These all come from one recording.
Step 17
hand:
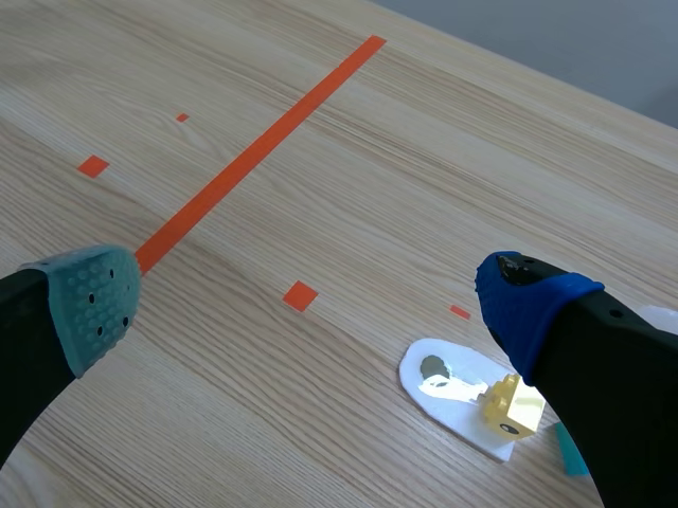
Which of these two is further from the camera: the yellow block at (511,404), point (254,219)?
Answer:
point (254,219)
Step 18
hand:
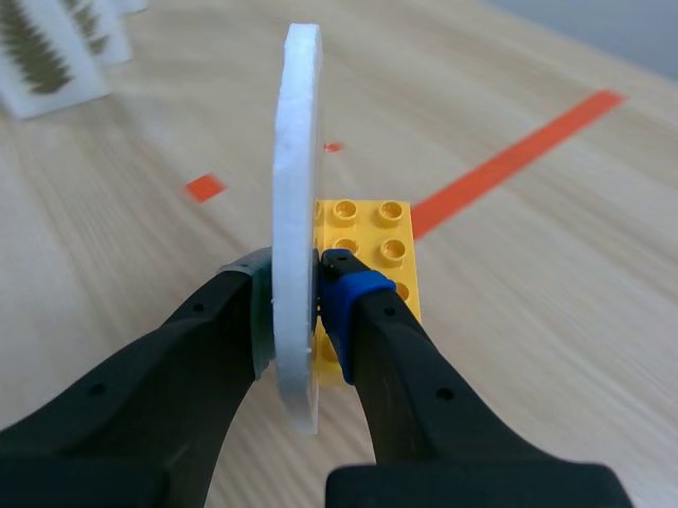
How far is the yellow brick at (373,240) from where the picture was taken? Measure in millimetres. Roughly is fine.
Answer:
146
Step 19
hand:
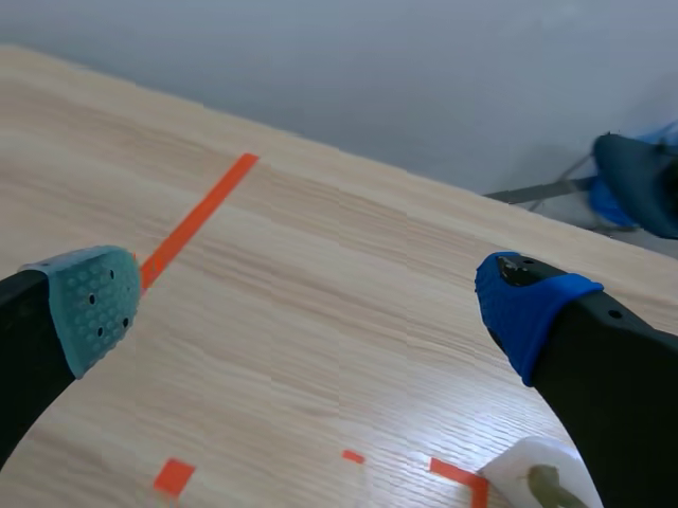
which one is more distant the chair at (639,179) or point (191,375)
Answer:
chair at (639,179)
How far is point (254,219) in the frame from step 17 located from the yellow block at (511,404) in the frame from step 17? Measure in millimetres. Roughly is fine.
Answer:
230
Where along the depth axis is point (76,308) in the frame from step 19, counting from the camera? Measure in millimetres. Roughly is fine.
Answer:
88
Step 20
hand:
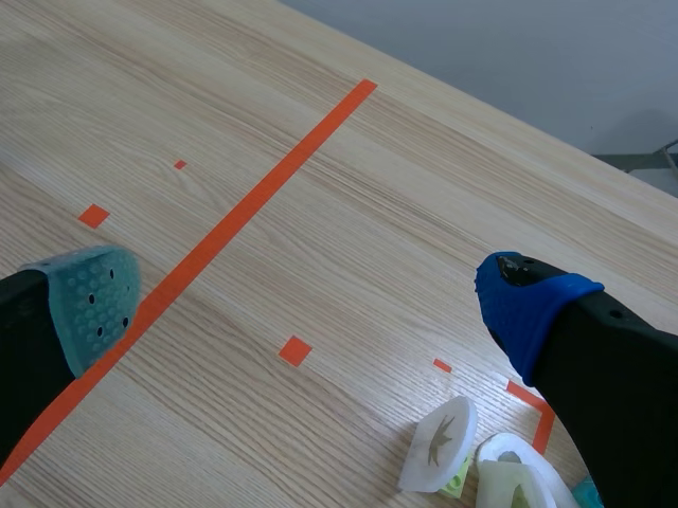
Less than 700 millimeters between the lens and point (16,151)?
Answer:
Yes.
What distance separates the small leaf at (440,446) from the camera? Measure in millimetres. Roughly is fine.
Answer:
251
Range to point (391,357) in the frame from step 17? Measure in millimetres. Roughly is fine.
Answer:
293
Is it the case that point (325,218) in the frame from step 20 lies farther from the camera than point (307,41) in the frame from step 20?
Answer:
No.
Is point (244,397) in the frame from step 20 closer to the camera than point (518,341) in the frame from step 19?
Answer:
No.
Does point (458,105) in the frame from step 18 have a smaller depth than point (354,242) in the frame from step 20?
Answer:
Yes.
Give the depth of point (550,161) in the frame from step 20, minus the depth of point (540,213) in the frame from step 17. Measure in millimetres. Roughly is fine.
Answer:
112
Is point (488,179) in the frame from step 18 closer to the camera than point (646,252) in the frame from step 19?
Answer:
Yes.
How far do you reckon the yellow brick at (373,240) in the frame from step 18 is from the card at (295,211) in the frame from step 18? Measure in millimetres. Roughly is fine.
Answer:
74
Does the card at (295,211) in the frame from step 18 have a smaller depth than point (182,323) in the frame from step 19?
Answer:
Yes.
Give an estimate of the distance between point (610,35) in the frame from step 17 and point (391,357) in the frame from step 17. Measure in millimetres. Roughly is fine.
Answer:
1225
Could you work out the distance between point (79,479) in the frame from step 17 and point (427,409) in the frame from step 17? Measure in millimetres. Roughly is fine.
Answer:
214
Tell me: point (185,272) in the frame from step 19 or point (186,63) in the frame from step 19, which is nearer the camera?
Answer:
point (185,272) in the frame from step 19
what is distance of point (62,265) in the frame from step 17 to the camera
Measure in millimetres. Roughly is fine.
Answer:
85
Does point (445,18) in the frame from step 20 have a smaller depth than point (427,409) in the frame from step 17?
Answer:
No.
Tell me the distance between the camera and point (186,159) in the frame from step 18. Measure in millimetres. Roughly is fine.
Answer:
275
